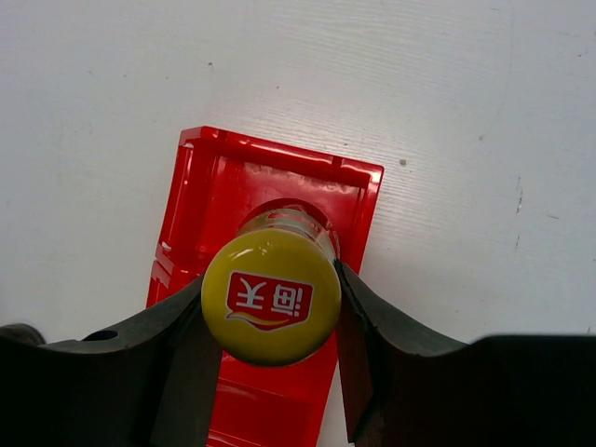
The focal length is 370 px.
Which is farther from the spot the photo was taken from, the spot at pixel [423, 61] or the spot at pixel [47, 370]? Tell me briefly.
I'd go with the spot at pixel [423, 61].
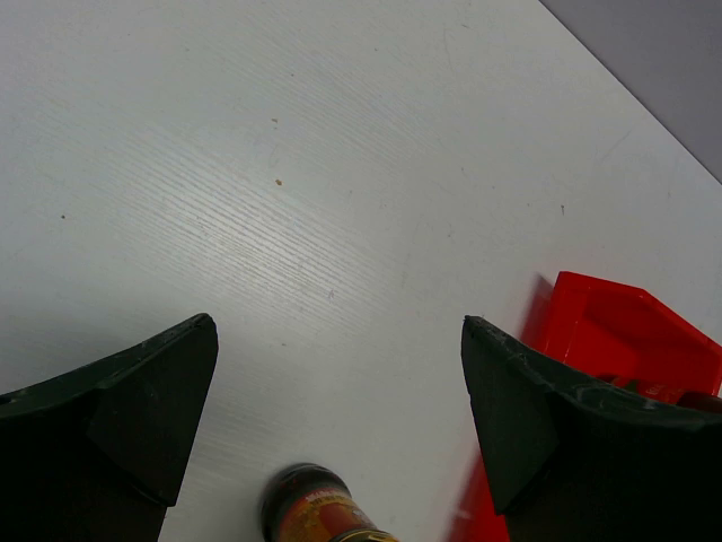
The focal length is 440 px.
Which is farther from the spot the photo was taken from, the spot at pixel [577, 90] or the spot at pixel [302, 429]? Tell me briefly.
I'd go with the spot at pixel [577, 90].
